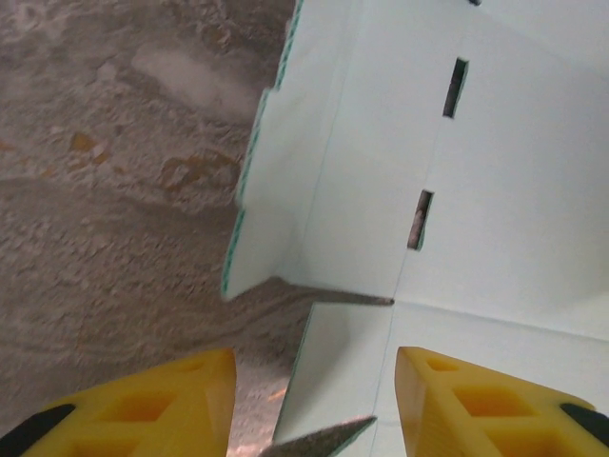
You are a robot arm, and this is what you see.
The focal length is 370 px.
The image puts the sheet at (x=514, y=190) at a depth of 0.141 m.
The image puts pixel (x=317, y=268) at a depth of 0.115 m.
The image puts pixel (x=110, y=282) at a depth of 0.096 m.
